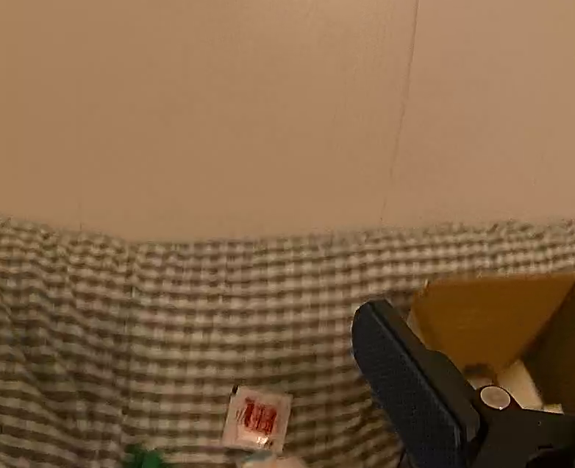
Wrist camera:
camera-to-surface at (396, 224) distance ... 596 millimetres
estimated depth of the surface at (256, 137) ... 505 millimetres
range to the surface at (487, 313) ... 454 millimetres
